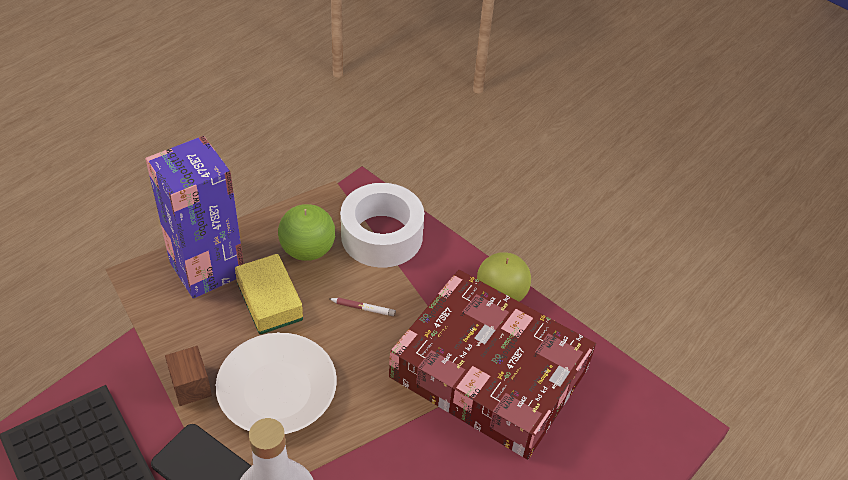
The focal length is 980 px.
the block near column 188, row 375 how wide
3.9 cm
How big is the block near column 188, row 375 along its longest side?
6.3 cm
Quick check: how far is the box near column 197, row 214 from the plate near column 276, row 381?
22.7 cm
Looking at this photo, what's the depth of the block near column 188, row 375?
116.0 cm
